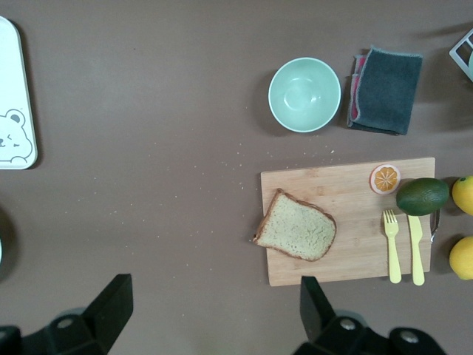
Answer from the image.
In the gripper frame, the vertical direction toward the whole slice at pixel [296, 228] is down.
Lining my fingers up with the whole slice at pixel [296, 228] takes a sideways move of 125 mm right.
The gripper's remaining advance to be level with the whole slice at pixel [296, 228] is 371 mm.
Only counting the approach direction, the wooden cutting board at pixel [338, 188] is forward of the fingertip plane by 382 mm.
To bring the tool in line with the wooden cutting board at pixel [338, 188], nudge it right.
